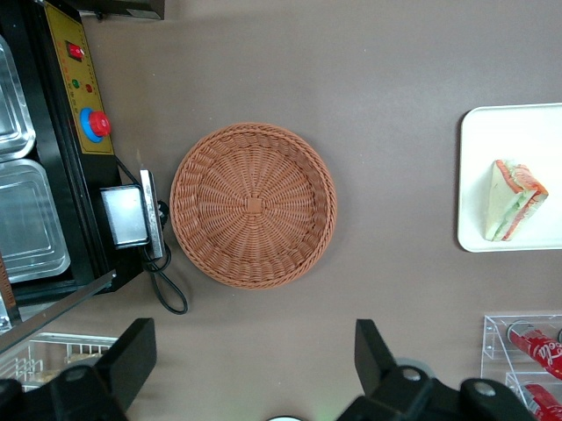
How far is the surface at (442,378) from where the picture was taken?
69.0 cm

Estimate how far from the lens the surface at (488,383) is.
9.5 cm

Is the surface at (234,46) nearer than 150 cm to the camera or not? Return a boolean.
True

